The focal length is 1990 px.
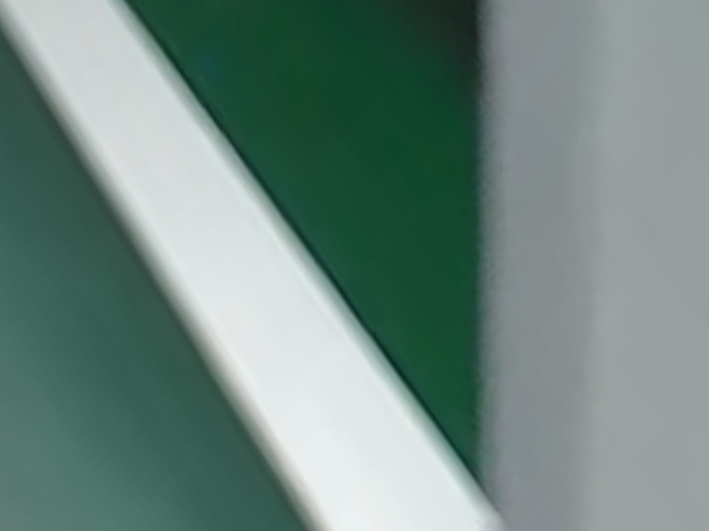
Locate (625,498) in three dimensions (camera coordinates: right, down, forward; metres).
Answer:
(0.045, 0.039, 0.330)

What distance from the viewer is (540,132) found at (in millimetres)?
315

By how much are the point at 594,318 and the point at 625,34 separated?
2.04 inches

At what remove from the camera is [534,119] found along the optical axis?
31.6 cm

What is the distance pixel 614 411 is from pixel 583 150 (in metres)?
0.046

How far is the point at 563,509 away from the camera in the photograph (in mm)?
342

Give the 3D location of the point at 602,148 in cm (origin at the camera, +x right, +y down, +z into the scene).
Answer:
(3.7, -1.7, 29.3)

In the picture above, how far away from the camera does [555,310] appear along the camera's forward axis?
1.065ft

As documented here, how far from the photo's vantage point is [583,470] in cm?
33.0

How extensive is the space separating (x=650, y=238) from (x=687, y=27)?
0.035m

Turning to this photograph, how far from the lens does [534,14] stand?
306 millimetres

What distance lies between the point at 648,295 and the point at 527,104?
1.47 inches

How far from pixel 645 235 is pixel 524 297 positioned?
0.138 ft

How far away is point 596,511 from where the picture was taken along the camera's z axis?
1.088ft

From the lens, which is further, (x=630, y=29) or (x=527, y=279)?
(x=527, y=279)

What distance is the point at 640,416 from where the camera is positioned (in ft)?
1.053

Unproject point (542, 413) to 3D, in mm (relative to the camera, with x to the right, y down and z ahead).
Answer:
(33, 26, 343)

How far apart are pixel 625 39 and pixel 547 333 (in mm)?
68

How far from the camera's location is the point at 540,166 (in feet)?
1.042
